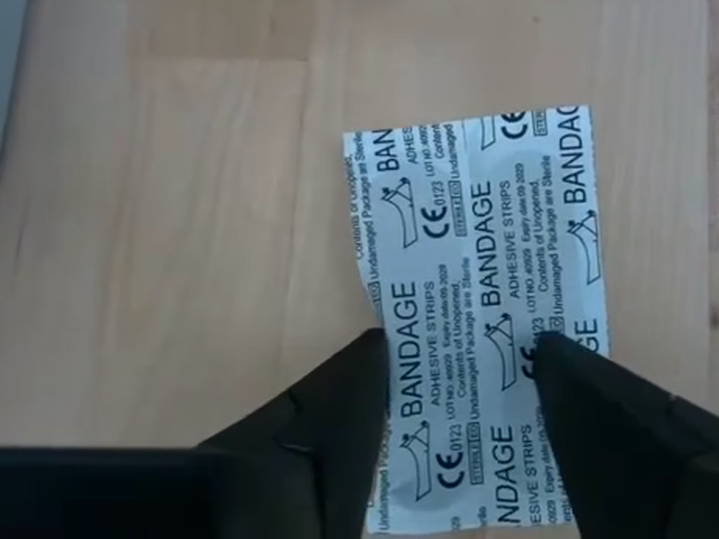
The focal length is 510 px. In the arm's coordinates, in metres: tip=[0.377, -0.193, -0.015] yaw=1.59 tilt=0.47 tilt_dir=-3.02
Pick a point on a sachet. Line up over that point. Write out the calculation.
Sachet: pixel (504, 212)
Spot straight below the gripper: (461, 351)
Offset right in the image ≈ 0.009 m
Offset up in the image ≈ 0.027 m
Image right, in the arm's axes = (cos(yaw), sin(yaw)) = (cos(1.59), sin(1.59)) = (-0.019, 1.000)
Image up, in the arm's axes = (-sin(yaw), cos(yaw)) = (-1.000, -0.019)
Move = offset right · image right + offset up · image up = 0.009 · (-0.019, 1.000) + 0.027 · (-1.000, -0.019) = (-0.027, 0.008) m
Target = tip + move = (0.377, -0.193) + (-0.027, 0.008) = (0.350, -0.185) m
Distance to move = √((-0.027)² + 0.008²) = 0.028 m
Already lined up (within 0.02 m)? 0.028 ≥ 0.02, so no
